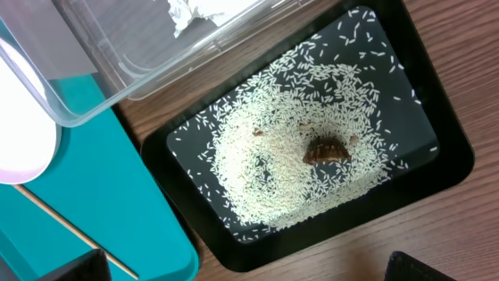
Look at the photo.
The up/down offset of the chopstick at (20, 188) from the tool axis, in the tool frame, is 4.9 in down.
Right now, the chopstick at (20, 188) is 16.7 in from the gripper tips.
